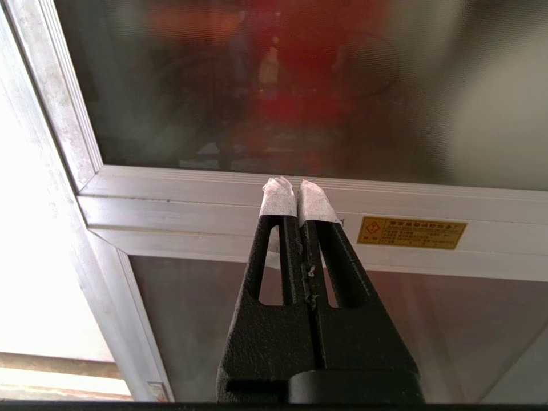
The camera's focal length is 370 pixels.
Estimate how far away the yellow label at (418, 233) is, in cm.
33.7
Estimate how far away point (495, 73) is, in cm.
26.8
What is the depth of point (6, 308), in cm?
87.7
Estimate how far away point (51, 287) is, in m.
0.809
